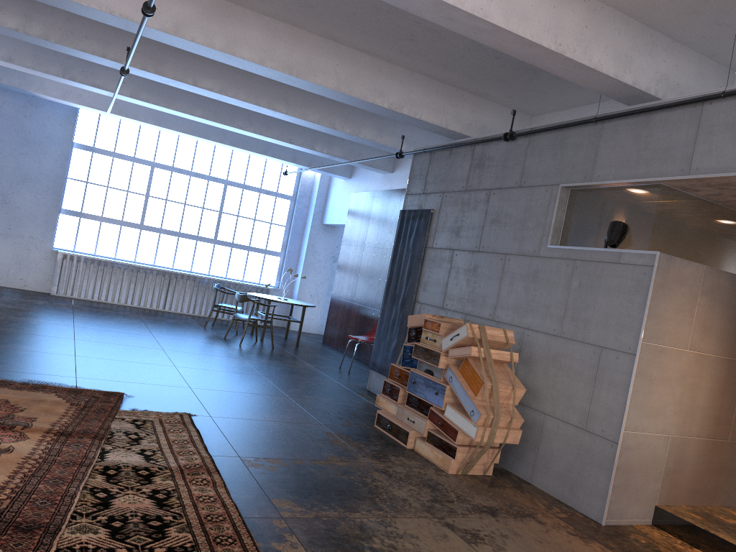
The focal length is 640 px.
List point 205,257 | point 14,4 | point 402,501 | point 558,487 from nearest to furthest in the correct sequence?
point 402,501, point 558,487, point 14,4, point 205,257

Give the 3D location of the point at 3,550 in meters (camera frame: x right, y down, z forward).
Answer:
(-1.74, 1.16, 2.83)

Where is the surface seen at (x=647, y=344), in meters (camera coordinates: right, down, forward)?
(1.95, 0.42, 4.92)

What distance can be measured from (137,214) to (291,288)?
3.64 metres

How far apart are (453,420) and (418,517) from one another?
1.39 m

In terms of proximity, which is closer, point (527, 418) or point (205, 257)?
point (527, 418)

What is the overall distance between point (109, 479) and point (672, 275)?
424 centimetres

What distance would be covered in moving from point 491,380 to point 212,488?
2.46m

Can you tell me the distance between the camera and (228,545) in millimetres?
3314

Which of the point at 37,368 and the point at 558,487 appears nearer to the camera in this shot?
the point at 558,487

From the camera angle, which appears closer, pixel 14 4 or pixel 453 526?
pixel 453 526

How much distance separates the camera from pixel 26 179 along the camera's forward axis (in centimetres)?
1209

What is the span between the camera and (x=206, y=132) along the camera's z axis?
12.0 meters

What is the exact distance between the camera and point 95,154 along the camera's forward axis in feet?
41.6

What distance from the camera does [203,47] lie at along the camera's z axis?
21.0 feet

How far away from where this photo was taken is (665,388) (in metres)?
5.06

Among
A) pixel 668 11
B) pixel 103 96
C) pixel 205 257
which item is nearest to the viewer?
pixel 668 11

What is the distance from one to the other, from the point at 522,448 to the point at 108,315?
8.02 m

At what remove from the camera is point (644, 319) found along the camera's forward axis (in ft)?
16.0

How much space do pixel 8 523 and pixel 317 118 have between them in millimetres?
6779

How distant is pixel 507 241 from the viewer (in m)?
6.56

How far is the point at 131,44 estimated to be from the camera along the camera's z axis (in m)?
7.68

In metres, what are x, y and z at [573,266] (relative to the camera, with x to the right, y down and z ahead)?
(1.58, -0.21, 5.65)
